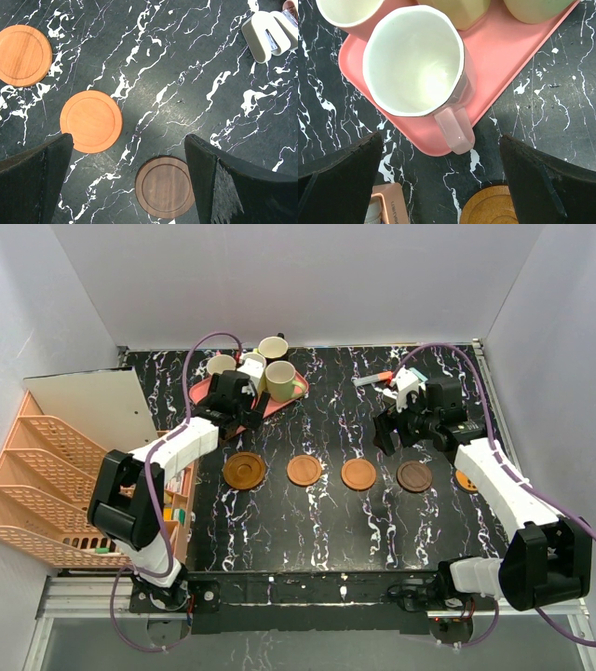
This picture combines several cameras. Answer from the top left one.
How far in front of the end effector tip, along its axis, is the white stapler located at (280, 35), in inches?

6.6 inches

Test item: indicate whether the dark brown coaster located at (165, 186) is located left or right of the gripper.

right

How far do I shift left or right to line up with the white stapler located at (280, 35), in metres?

0.201 metres right

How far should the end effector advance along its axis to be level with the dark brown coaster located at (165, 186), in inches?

0.9 inches

